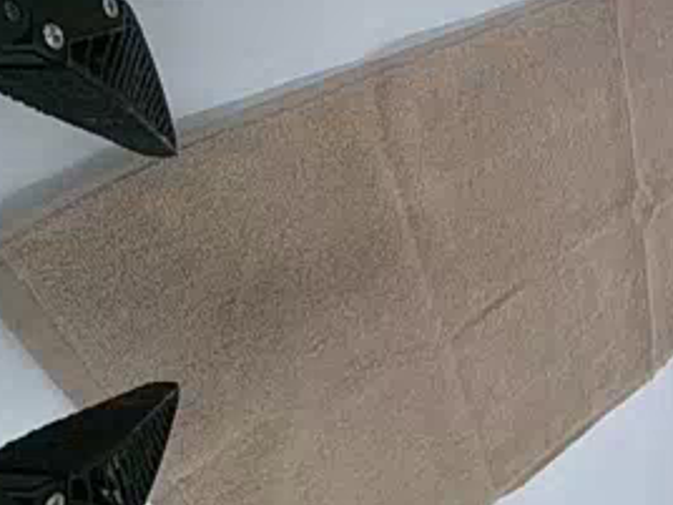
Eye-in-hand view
How far back from the lens is the surface at (588,252), in centimetres? Return JSON. -> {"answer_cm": 39}
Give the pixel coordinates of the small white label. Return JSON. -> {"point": null}
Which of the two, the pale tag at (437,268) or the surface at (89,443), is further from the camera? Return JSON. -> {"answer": null}
Estimate how far from the lens the towel at (307,270) is. (in centimetres) Return JSON. -> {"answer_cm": 29}
Can you tell how far the surface at (254,265) is from the camera, in centimetres? Return JSON. -> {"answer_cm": 28}
